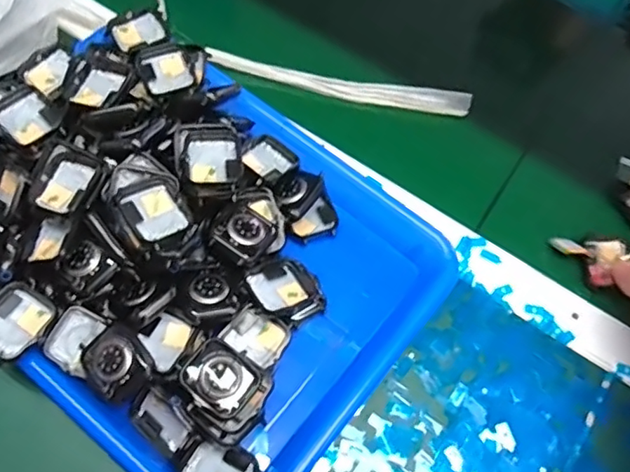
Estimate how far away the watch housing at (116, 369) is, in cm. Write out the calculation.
Edge pixels: (92, 341), (139, 391)
True size ~ 4.1 cm
Size in the image = sqrt((139 - 92)**2 + (391 - 341)**2) = 69 px
Focal length ~ 550 px
Depth = focal length * true size / size in the image = 550 * 4.1 / 69 = 32.7 cm
